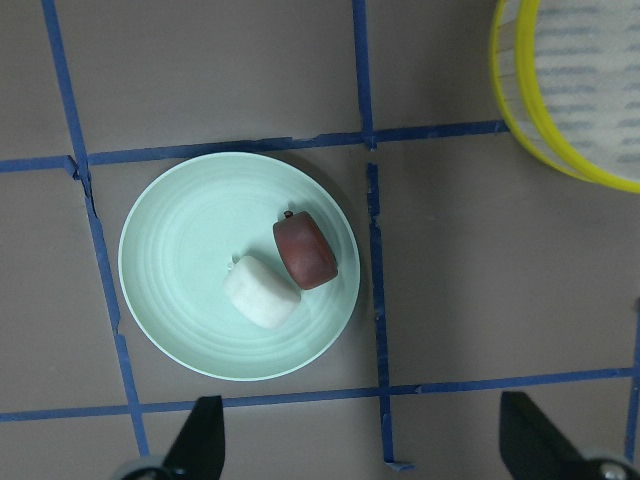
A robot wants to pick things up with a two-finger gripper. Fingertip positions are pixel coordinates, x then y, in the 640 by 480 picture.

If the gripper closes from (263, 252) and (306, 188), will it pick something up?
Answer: No

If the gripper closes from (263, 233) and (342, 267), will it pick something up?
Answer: Yes

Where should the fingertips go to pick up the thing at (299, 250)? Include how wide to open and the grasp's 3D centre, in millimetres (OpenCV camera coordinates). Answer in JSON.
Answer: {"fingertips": [[273, 257], [337, 229]], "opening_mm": 60, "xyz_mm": [-15, 2, 392]}

